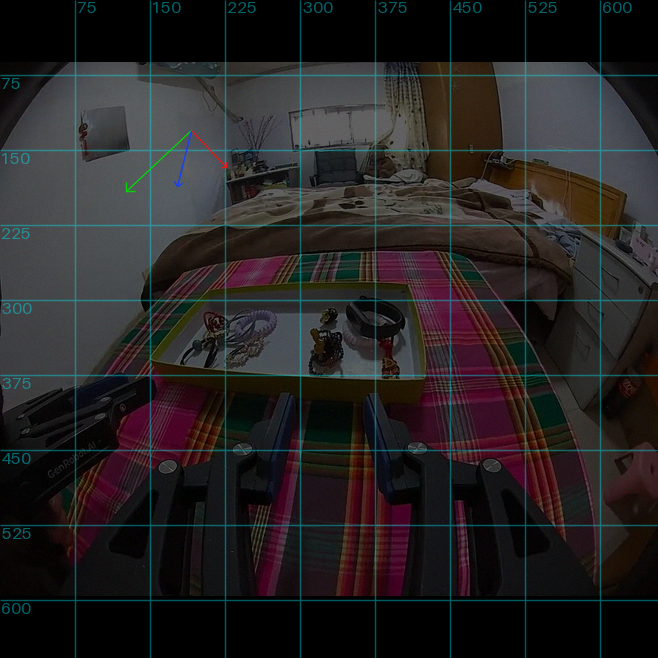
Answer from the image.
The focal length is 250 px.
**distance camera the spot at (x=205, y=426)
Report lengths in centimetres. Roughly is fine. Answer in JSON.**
{"answer_cm": 20}

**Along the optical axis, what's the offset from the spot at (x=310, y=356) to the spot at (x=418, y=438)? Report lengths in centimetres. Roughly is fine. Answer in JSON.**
{"answer_cm": -8}

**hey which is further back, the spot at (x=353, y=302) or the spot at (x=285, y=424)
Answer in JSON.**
{"answer": "spot at (x=353, y=302)"}

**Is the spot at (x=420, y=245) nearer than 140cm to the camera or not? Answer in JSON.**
{"answer": true}

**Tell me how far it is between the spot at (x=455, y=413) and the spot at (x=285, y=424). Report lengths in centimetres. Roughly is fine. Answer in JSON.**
{"answer_cm": 16}

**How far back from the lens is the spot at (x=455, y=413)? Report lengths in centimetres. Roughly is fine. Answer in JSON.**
{"answer_cm": 19}

